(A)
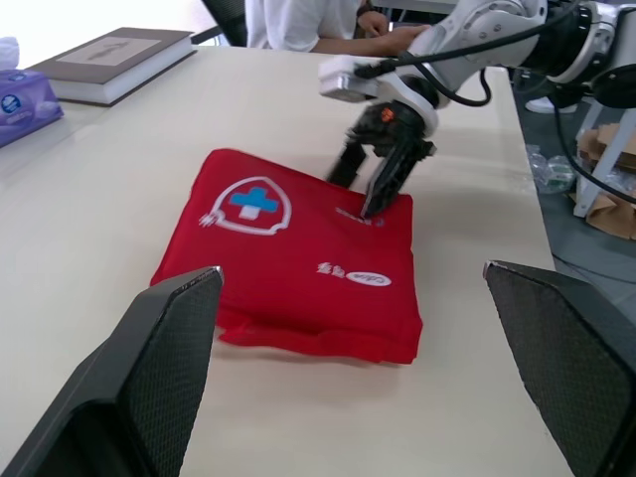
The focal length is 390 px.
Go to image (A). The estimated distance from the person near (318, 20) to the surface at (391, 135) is 700 millimeters.
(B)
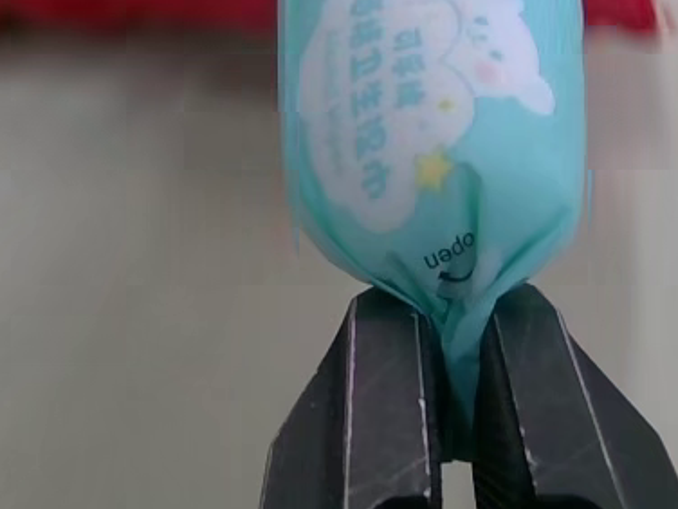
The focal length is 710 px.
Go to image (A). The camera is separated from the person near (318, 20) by 879 millimeters.
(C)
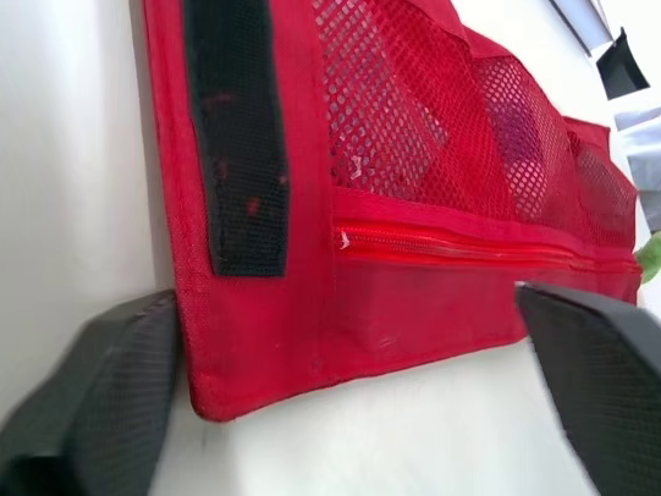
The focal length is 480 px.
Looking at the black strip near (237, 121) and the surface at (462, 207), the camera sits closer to the black strip near (237, 121).
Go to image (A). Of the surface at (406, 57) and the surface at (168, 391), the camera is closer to the surface at (168, 391).
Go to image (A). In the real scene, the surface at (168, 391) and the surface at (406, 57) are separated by 306 millimeters, point to point.
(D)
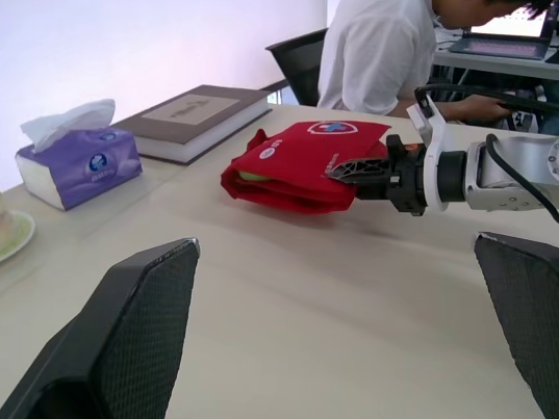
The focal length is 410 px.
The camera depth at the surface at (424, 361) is 286 millimeters.
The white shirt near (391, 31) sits 808 millimeters from the camera.
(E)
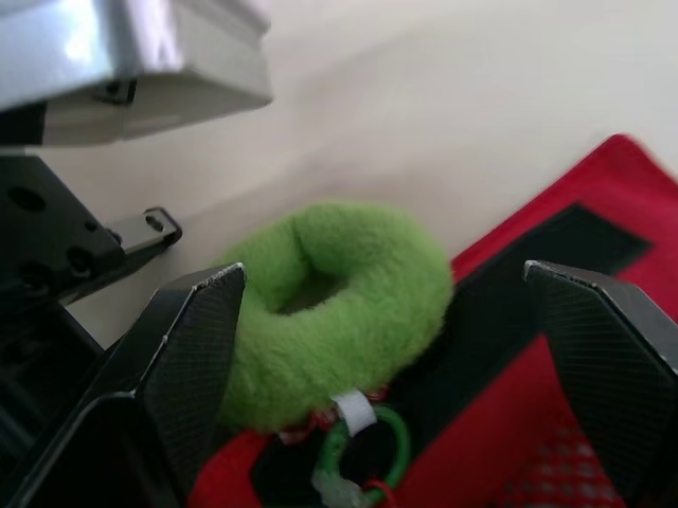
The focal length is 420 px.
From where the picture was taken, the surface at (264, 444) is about 106 millimeters away.
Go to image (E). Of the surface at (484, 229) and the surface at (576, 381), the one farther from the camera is the surface at (484, 229).
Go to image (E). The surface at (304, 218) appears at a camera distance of 123 millimeters.
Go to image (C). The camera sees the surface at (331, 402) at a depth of 117 millimeters.
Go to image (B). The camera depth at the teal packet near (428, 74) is 83 millimeters.
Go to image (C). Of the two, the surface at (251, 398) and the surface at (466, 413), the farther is the surface at (466, 413).
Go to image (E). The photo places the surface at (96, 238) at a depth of 99 millimeters.
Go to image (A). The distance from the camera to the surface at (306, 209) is 285 millimeters.
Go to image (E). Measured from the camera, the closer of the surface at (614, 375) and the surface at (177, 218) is the surface at (614, 375).
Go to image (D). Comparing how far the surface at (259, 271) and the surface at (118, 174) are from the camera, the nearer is the surface at (259, 271).
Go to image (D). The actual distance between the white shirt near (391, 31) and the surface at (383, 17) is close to 33 millimeters.
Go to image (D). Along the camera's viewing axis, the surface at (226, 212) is 477 millimeters out.
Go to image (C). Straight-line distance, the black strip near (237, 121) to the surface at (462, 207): 96 millimeters.
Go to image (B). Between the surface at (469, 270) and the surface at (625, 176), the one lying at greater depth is the surface at (625, 176).
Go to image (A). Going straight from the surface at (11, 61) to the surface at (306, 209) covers 479 millimeters.
